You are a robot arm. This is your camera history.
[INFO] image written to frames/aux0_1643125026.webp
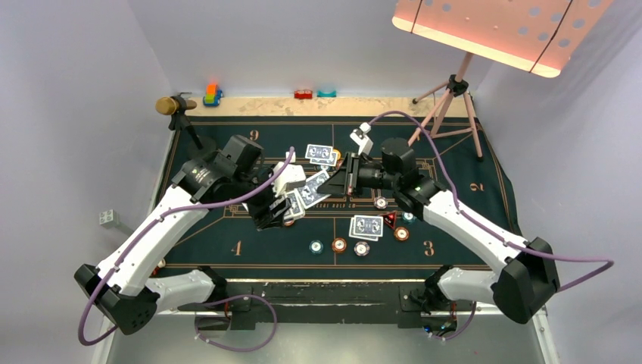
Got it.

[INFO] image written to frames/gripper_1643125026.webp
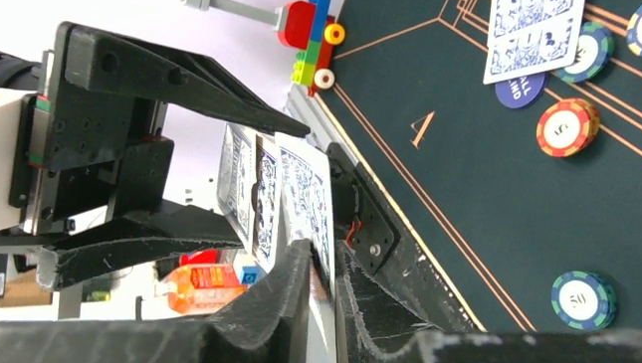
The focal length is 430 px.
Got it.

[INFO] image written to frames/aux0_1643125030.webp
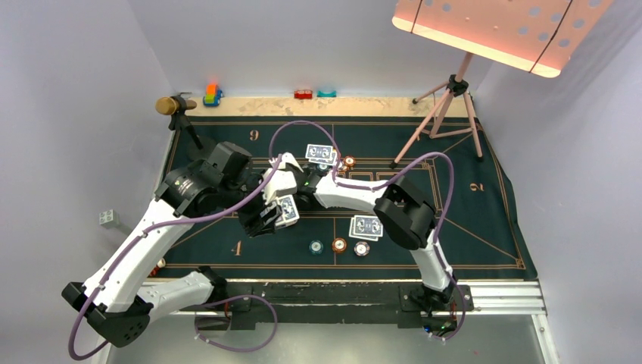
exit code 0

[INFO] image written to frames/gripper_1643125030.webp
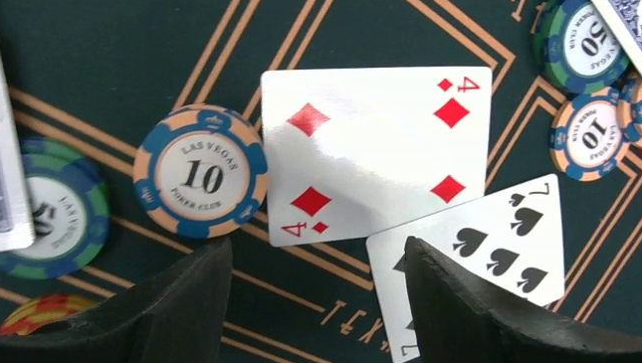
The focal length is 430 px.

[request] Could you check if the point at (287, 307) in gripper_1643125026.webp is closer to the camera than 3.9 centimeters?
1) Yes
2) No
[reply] 2)
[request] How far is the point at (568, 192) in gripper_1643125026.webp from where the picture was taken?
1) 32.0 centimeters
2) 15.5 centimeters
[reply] 1)
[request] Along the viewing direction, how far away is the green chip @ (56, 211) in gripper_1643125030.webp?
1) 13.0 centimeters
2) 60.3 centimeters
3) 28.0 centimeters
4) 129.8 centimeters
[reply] 1)
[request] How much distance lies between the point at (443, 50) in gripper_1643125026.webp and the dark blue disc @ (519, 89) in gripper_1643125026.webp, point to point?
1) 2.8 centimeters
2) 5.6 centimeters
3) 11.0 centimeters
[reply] 3)
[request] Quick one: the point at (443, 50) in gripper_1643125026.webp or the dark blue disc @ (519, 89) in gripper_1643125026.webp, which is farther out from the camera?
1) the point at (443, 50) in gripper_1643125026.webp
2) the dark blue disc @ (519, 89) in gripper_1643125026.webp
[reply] 1)
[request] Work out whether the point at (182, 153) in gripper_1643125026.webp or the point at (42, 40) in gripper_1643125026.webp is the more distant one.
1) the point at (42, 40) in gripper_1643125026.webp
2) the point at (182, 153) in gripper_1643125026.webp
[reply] 2)
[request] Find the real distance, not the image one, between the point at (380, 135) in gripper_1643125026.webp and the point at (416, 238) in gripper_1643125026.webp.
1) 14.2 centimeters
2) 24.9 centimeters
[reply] 1)
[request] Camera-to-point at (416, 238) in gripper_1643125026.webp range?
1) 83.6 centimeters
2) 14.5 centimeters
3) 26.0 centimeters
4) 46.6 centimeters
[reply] 4)
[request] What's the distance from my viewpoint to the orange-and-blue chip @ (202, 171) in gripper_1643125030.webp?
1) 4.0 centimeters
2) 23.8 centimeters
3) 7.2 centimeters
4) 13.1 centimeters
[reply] 4)
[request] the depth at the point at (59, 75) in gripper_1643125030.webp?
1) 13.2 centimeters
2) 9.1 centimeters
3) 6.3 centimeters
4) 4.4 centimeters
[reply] 1)
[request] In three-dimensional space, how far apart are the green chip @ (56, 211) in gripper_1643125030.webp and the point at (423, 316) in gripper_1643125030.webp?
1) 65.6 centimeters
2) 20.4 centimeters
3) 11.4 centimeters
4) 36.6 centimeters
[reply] 3)
